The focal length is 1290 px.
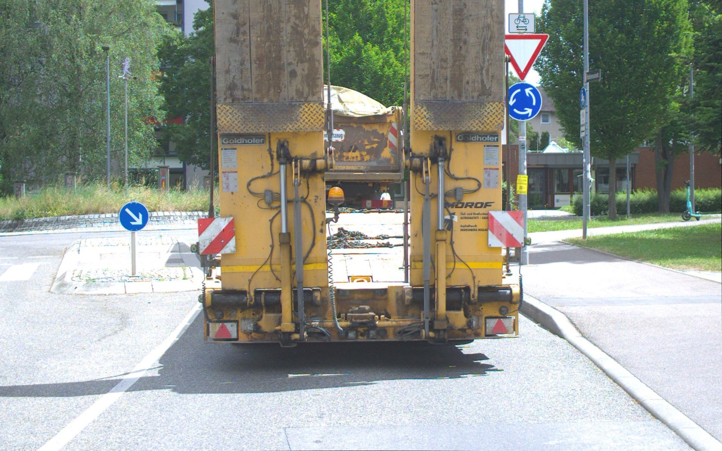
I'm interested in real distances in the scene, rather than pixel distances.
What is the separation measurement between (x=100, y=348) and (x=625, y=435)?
229 inches

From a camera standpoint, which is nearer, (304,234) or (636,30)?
(304,234)

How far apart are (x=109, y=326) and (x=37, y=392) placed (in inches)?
172

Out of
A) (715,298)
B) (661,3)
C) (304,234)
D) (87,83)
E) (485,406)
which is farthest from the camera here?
(87,83)

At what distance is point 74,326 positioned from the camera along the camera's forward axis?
13794mm

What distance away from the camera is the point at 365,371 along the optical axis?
416 inches

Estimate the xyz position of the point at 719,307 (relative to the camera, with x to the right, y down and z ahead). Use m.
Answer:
(3.94, 0.94, 14.05)

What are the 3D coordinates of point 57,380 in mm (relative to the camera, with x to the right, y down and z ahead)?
(-2379, 1249, 10176)

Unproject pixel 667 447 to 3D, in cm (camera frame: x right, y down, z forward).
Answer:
(180, 131, 752)

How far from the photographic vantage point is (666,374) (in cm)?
995

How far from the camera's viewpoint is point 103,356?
11390mm

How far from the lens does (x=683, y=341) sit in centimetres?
1173

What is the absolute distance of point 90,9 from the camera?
63231 millimetres

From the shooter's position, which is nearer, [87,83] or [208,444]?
[208,444]

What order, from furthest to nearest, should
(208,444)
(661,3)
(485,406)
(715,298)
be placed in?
(661,3)
(715,298)
(485,406)
(208,444)

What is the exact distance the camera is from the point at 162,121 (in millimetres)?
72314

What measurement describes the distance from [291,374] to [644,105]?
97.0 ft

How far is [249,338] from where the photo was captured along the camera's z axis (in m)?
10.2

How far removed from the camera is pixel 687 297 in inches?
594

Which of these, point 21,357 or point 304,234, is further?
point 21,357

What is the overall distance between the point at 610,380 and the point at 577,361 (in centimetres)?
102

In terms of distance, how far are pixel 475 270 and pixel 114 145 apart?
53484 millimetres

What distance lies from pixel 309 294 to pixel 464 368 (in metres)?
1.48
